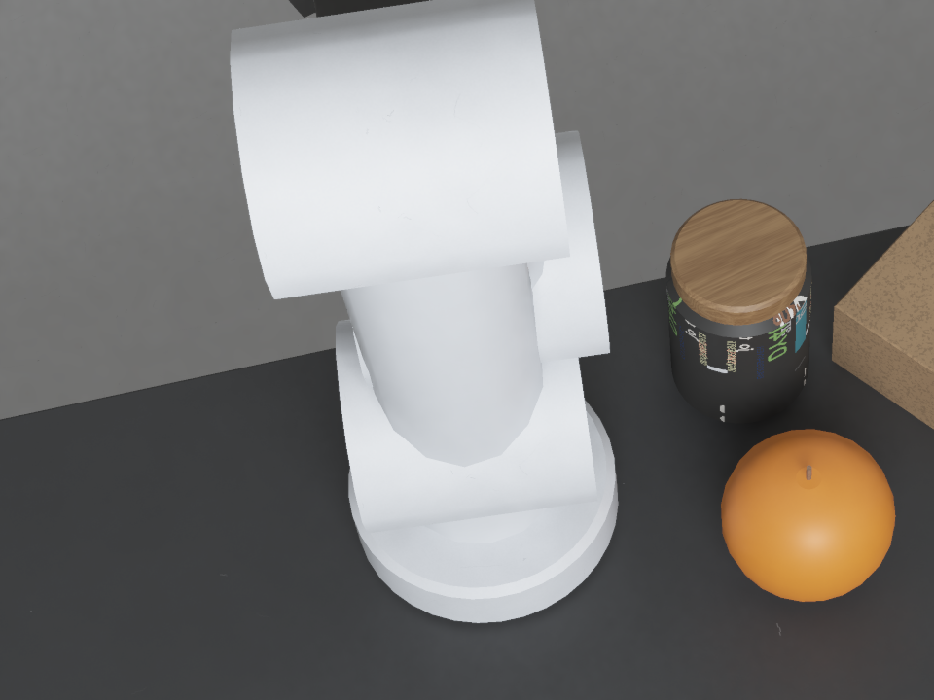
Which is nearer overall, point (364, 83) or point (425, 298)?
point (364, 83)

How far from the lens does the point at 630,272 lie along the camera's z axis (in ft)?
7.104

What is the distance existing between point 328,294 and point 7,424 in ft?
2.959

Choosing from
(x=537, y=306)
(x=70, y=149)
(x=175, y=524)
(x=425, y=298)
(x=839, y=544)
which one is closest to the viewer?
(x=425, y=298)

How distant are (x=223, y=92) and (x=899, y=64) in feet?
2.010

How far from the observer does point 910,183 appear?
2.183m

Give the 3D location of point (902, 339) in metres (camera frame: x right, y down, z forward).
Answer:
(0.208, -0.005, 1.206)

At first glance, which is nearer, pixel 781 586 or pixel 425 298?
pixel 425 298

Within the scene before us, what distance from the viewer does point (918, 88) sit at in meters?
2.232

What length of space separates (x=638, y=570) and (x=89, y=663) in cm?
27.0

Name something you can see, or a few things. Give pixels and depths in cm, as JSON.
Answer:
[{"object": "jar", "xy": [738, 310], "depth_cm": 116.0}]

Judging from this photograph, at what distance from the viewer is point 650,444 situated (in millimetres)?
1251

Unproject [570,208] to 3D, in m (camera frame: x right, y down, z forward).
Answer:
(0.043, -0.059, 1.055)

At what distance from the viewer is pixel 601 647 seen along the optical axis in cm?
119.9

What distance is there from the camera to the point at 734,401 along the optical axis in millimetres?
1227

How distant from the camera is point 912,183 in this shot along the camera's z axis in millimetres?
2183

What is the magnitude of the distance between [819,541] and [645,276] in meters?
1.030

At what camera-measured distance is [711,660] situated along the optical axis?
1189mm
